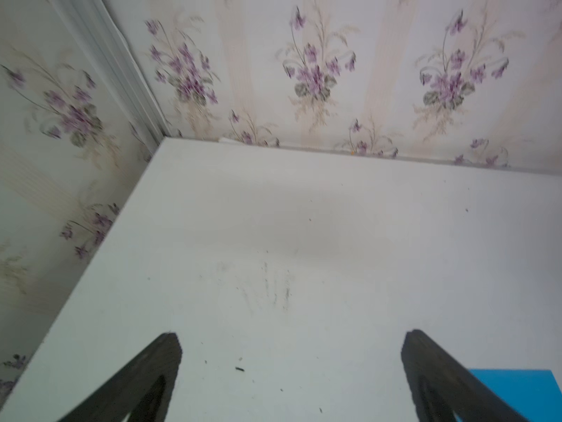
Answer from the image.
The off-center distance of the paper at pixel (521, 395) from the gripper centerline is 0.247 m right.
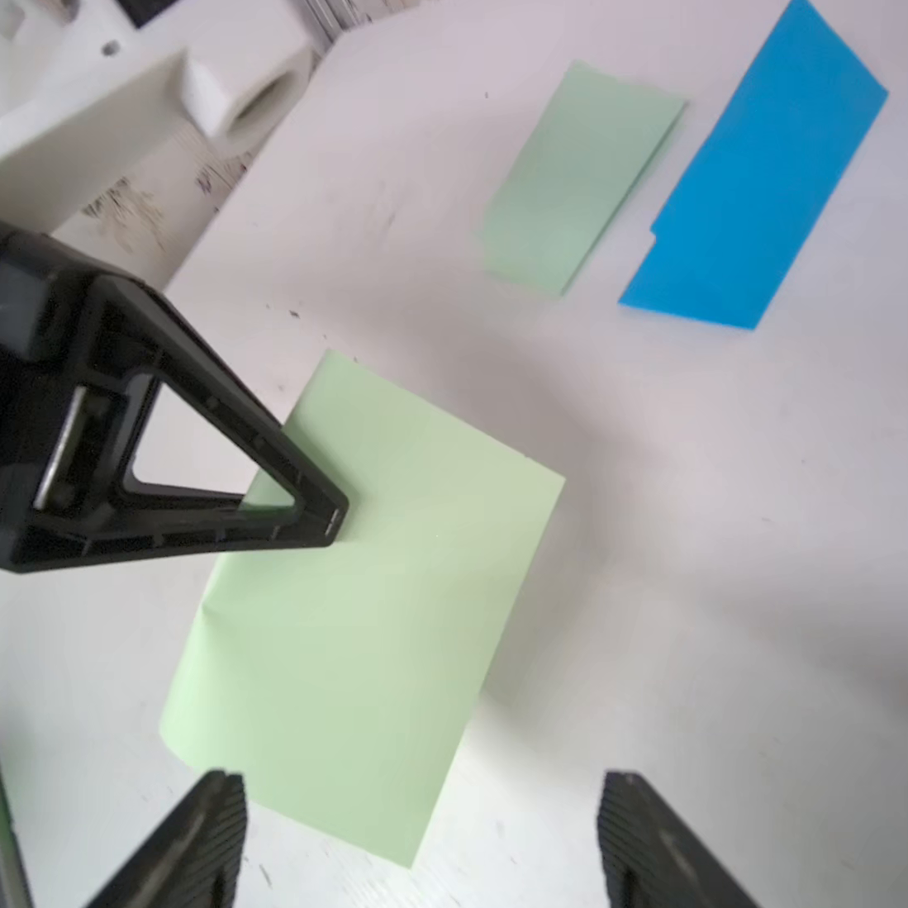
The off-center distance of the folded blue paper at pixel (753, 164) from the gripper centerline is 0.135 m right.
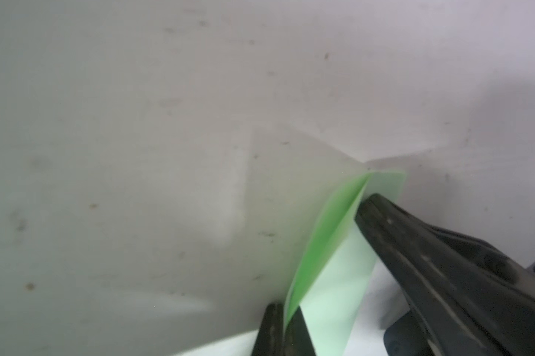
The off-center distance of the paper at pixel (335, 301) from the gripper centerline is 0.021 m right.
